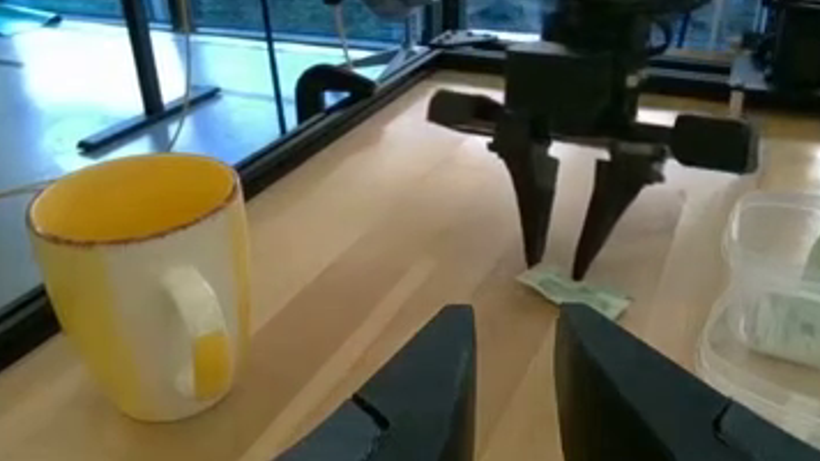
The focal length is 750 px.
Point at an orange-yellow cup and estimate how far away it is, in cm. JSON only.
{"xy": [148, 337], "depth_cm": 29.8}
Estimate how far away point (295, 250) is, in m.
0.466
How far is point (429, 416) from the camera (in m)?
0.071
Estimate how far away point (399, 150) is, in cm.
61.4
